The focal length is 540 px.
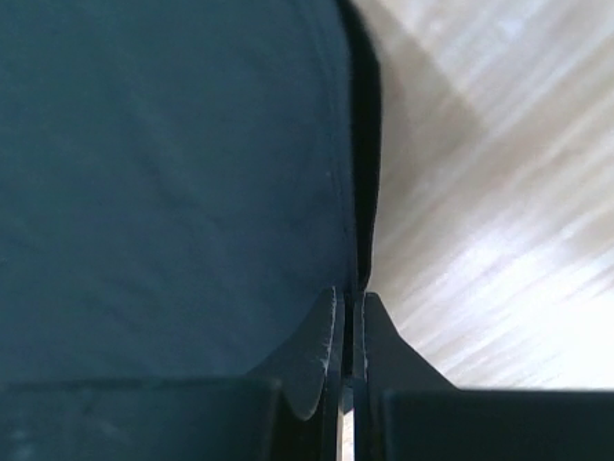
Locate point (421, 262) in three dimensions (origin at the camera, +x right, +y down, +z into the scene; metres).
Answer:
(0.051, 0.014, 0.234)

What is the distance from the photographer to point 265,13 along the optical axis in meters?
0.23

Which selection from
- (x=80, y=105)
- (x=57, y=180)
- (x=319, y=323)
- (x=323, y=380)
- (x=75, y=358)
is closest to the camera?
(x=323, y=380)

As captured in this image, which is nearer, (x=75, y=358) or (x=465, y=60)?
(x=465, y=60)

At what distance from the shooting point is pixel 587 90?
173 millimetres

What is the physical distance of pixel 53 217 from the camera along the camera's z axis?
0.37 meters

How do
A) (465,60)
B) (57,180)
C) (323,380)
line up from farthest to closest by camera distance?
(57,180)
(465,60)
(323,380)

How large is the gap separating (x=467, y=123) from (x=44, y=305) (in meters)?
0.35

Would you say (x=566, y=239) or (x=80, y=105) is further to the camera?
(x=80, y=105)

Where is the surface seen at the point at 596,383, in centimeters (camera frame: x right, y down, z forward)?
(12.1, 6.4, 21.3)

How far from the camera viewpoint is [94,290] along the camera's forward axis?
0.38 metres

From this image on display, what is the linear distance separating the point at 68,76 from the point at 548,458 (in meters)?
0.32

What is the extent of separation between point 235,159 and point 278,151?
26 millimetres

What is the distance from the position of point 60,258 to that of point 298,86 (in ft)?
0.77

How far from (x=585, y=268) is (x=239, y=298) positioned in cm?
18.3

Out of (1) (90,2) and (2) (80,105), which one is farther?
(2) (80,105)

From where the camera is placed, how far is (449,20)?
188 millimetres

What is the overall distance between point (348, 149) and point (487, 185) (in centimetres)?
5.9

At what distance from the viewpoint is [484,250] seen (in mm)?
216

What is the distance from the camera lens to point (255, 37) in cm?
23.4

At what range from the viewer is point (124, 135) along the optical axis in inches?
11.84

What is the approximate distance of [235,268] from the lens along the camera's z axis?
11.76 inches

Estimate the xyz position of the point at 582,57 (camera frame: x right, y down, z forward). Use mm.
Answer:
(91, -57, 170)
